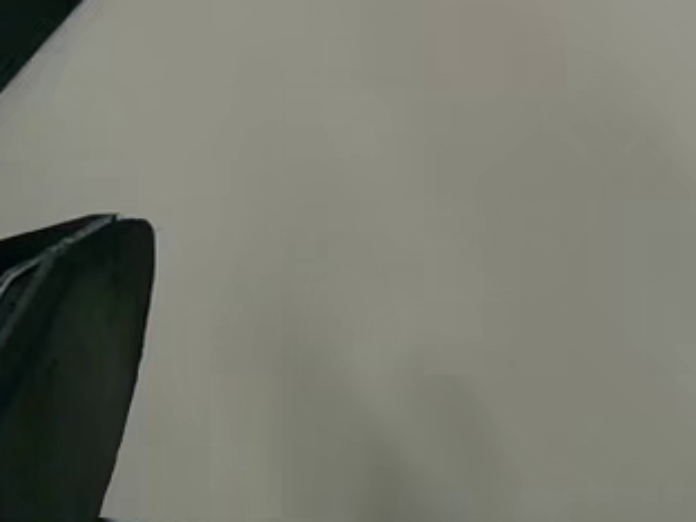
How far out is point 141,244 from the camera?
0.100m

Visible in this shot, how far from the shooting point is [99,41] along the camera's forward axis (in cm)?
26.3

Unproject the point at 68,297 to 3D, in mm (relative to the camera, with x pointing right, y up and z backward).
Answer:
(-24, -3, -76)

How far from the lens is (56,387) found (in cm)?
7.3

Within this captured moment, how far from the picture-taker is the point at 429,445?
0.178m

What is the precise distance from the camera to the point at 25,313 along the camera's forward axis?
7.1cm

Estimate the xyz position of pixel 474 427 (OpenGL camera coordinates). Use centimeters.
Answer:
(2.5, -3.3, -17.8)

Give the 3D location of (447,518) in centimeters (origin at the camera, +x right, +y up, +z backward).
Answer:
(1.9, -4.9, -17.0)

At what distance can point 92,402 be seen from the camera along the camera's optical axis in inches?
3.22

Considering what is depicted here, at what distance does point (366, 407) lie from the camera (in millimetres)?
185

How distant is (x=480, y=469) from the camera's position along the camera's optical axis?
17.3cm

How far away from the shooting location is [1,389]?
2.54 inches
